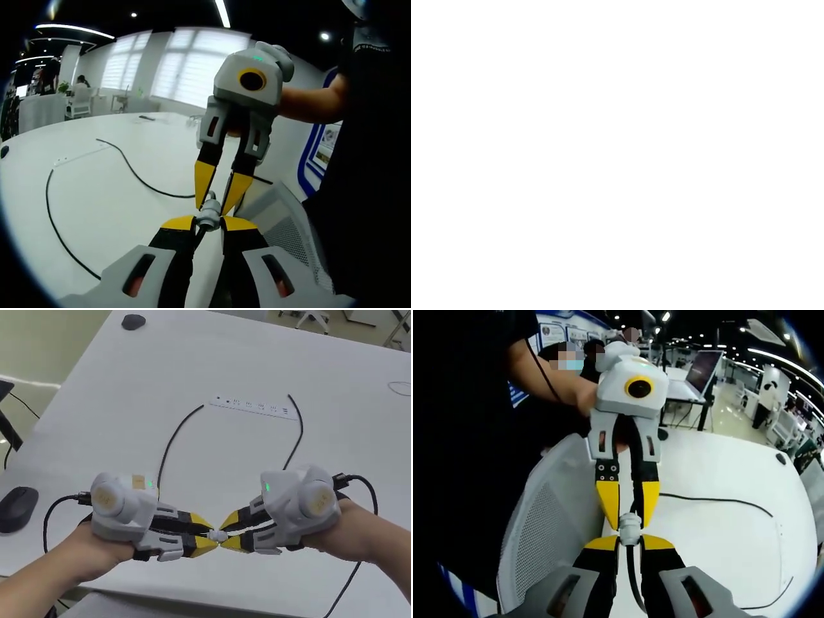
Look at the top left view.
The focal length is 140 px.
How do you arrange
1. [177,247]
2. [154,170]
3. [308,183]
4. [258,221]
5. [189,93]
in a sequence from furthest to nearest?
[189,93] > [308,183] > [154,170] > [258,221] > [177,247]

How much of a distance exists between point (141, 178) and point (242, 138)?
14.57 inches

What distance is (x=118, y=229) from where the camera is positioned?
211 millimetres

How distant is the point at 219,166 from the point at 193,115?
2142 mm

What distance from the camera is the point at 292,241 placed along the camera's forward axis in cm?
18.4

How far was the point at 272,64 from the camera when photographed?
3.95 inches

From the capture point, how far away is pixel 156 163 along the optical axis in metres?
0.53

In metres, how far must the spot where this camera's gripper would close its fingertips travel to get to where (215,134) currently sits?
0.09

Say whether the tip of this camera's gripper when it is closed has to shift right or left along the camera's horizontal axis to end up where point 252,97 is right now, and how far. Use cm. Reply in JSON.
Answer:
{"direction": "right", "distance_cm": 4.7}

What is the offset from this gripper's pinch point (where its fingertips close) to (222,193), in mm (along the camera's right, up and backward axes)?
(51, -79, -359)

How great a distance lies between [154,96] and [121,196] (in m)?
3.03

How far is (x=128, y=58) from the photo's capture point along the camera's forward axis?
2.69 meters

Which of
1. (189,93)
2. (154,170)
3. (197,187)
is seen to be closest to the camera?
(197,187)

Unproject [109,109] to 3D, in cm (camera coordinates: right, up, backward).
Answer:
(-268.9, 125.5, -283.2)

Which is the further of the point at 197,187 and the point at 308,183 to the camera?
the point at 308,183

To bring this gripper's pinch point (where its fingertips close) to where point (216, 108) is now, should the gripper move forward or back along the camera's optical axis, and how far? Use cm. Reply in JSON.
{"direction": "forward", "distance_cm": 4.6}

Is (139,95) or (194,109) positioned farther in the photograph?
(139,95)

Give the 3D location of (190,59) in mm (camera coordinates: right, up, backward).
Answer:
(-360, 2026, -2329)

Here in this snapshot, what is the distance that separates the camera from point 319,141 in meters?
1.53

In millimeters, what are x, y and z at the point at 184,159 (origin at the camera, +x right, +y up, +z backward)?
(-109, -19, -640)

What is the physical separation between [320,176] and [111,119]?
2.43m

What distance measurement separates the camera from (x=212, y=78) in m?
2.33

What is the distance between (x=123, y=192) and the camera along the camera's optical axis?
1.040 feet

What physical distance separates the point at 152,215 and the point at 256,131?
0.962ft

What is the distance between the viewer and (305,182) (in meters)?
1.68

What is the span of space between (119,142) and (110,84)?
421.6 centimetres

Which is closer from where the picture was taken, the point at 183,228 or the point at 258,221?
the point at 183,228
